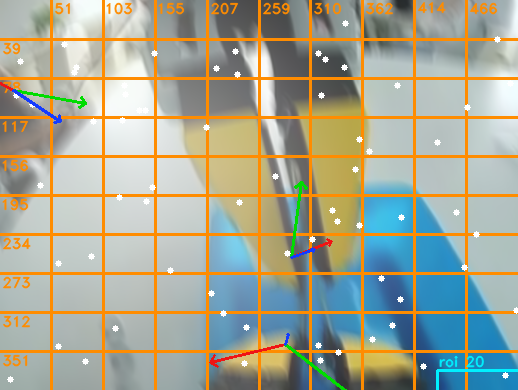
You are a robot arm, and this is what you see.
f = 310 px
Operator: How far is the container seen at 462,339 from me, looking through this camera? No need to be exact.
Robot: about 114 millimetres
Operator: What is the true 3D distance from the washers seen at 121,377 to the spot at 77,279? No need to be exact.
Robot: about 85 millimetres
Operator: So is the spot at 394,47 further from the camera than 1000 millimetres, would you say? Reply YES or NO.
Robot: YES
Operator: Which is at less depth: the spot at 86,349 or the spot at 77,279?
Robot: the spot at 86,349
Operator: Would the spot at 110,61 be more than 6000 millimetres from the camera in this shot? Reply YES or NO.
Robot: NO
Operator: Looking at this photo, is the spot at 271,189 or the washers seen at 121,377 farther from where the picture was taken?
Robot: the washers seen at 121,377
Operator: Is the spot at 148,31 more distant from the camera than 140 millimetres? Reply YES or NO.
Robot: NO
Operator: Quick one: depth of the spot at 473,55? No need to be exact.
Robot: about 1533 millimetres
